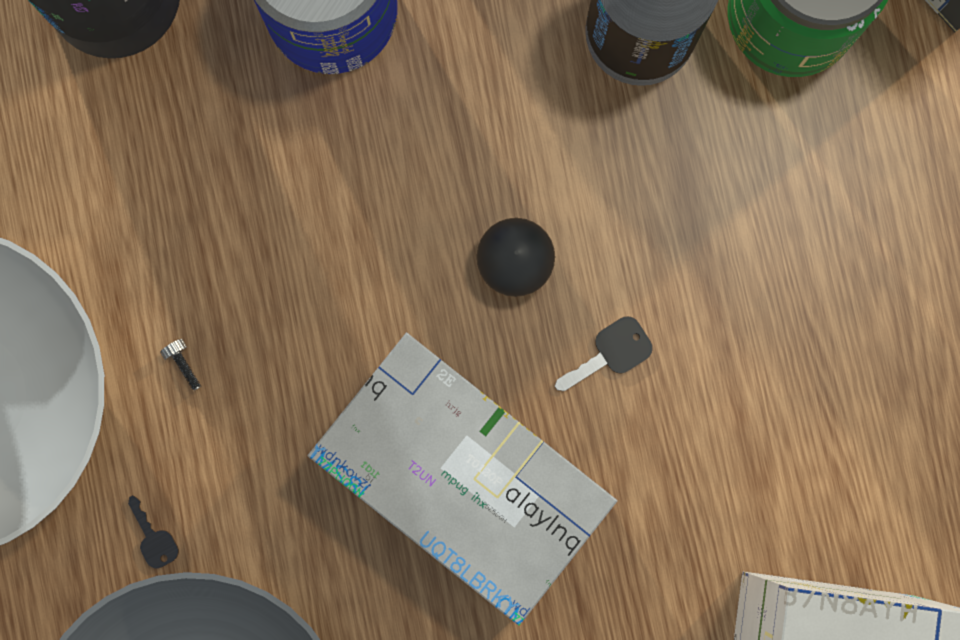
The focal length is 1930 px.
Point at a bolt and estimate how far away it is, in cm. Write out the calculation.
Position in the image: (181, 362)
Endpoints: (170, 344), (197, 389)
Size in pixels = √((197 - 170)² + (389 - 344)²) = 52 px
Actual size ≈ 2.9 cm
Depth = focal length · actual size / size in pixels = 1930 · 2.9 / 52 = 107.6 cm
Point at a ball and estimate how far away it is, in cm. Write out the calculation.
Position in the image: (515, 257)
Endpoints: (515, 218), (515, 296)
Size in pixels = 296 - 218 = 78 px
Actual size ≈ 4.2 cm
Depth = focal length · actual size / size in pixels = 1930 · 4.2 / 78 = 103.9 cm
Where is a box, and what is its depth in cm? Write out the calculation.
Position in the image: (462, 478)
Endpoints: (357, 394), (567, 562)
Size in pixels = √((567 - 357)² + (562 - 394)²) = 269 px
Actual size ≈ 13.8 cm
Depth = focal length · actual size / size in pixels = 1930 · 13.8 / 269 = 99.0 cm
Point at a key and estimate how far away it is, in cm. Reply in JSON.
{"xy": [153, 539], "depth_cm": 105.1}
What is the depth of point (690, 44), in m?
1.005
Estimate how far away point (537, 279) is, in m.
1.033
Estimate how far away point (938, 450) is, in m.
1.059
